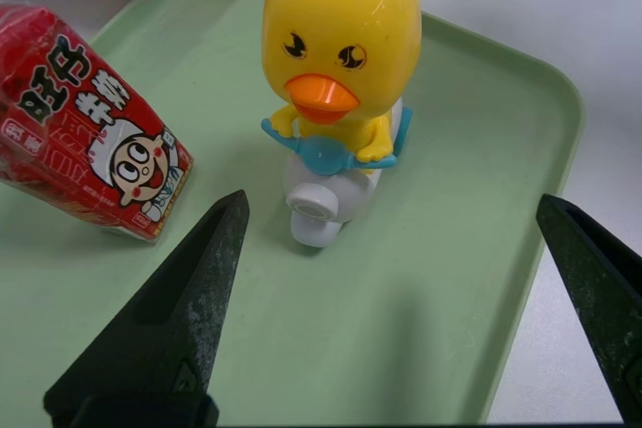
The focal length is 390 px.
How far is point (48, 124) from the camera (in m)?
0.13
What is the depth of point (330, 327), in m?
0.18
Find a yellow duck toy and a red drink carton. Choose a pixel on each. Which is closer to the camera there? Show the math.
Yellow duck toy: pixel (340, 90), depth ≈ 11.4 cm
Red drink carton: pixel (81, 126), depth ≈ 13.8 cm
Compare the depths: 11.4 < 13.8
Closer to the camera: yellow duck toy
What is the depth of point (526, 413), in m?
0.17
